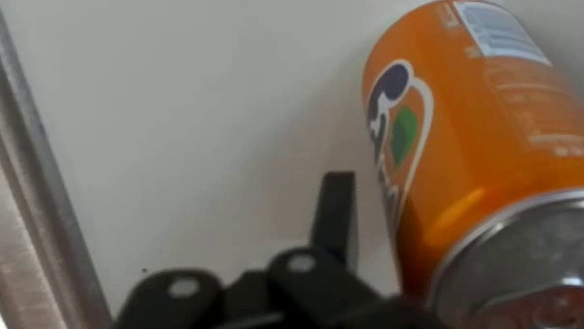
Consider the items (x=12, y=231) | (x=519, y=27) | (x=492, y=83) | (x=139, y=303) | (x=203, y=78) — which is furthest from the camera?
(x=12, y=231)

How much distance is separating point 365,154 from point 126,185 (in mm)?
77

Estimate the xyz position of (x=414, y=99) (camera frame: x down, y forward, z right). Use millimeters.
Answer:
(-15, 163, 29)

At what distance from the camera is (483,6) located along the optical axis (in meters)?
0.194

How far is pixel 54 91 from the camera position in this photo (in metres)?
0.217

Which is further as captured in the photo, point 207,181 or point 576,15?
point 207,181

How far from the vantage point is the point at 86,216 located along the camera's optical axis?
0.240 meters

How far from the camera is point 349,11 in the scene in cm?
20.1

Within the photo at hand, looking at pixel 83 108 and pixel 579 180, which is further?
pixel 83 108

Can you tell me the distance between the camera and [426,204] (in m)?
0.134

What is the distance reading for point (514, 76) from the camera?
15.3 centimetres

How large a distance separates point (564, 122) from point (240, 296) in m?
0.071

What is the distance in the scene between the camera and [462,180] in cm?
12.9

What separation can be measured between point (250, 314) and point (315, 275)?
1.2 centimetres

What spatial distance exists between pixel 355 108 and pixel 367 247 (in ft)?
0.179

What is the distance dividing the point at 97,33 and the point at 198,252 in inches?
3.21

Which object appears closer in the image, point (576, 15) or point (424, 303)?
point (424, 303)

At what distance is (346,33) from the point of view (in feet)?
0.672

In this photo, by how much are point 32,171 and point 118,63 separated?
0.046m

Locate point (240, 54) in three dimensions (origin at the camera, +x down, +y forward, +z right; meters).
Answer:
(-0.033, 0.209, -0.015)

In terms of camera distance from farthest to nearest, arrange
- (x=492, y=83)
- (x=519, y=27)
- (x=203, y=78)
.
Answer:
(x=203, y=78), (x=519, y=27), (x=492, y=83)

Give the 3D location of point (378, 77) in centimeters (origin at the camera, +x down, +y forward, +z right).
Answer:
(-2.4, 19.1, 2.4)

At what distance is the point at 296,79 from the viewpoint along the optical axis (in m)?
0.213
